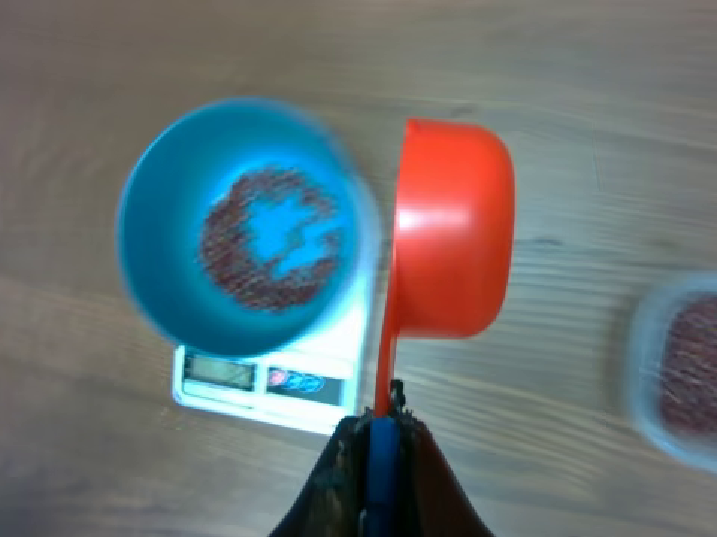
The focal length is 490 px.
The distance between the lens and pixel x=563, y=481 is 35.5 centimeters.
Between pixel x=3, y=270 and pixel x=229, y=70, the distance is 28.6 centimeters.
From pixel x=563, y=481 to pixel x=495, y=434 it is 6.1 centimeters.
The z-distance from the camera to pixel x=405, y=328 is 11.4 centimeters.
